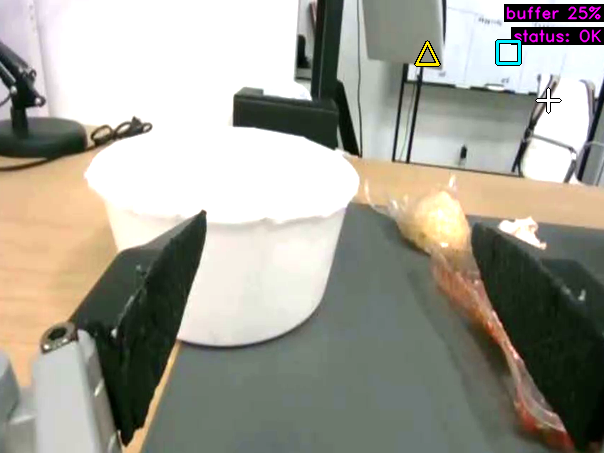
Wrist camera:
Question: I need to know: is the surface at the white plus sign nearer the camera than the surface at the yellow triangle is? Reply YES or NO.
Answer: NO

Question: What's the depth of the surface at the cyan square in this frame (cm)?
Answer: 267.3 cm

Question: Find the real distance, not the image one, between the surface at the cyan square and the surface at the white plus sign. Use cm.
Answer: 60.0 cm

